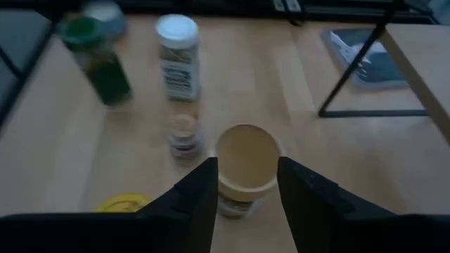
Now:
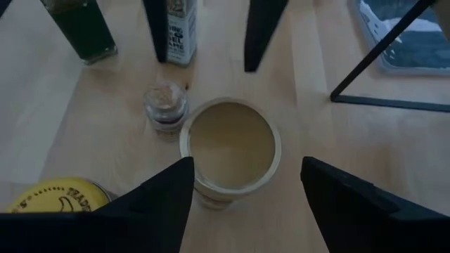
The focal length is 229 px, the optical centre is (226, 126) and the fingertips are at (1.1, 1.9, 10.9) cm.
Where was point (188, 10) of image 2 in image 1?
[194, 57]
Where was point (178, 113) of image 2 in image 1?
[194, 141]
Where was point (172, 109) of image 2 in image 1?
[190, 138]
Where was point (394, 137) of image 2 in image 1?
[376, 142]
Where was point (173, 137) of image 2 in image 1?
[190, 162]
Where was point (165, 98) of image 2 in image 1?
[184, 128]
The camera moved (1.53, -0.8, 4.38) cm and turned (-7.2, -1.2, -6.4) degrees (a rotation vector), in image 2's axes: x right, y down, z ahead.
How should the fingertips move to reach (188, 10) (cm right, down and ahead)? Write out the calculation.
Match in image 1: (194, 57)
Lens distortion: small
Without the rotation = (194, 57) rotated by (7.2, 1.2, 6.4) degrees = (207, 21)
Shift in x = 207 − 188 = 19 px
Pixels from centre = 207 − 226 = -19 px
Depth = (focal length × move right − pixels from centre × move ahead) / shift = (229 × 1.53 − (-19) × 4.38) / 19 = (350.37 − (-83.22)) / 19 = 433.59 / 19 = 22.8 cm
Right of the camera ≈ -3.8 cm
Down from the camera ≈ -11.7 cm
Offset = (right, down, depth) − fingertips = (-3.8, -11.7, 22.8) − (1.1, 1.9, 10.9) = (-4.9, -13.6, 11.9) cm
Between the fingers? no
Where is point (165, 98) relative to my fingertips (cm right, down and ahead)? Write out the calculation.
Match in image 1: (184, 128)
Lens distortion: small
Without the rotation = (184, 128) rotated by (7.2, 1.2, 6.4) degrees = (190, 95)
Shift in x = 190 − 165 = 25 px
Pixels from centre = 190 − 226 = -36 px
Depth = (focal length × move right − pixels from centre × move ahead) / shift = (229 × 1.53 − (-36) × 4.38) / 25 = (350.37 − (-157.68)) / 25 = 508.05 / 25 = 20.3 cm
Right of the camera = (x − centre x) × depth / focal length = (165 − 226) × 20.3 / 229 = -5.4 cm
Down from the camera = (y − centre y) × depth / focal length = (98 − 126) × 20.3 / 229 = -2.5 cm
Offset = (right, down, depth) − fingertips = (-5.4, -2.5, 20.3) − (1.1, 1.9, 10.9) = (-6.5, -4.4, 9.4) cm
Between the fingers? no
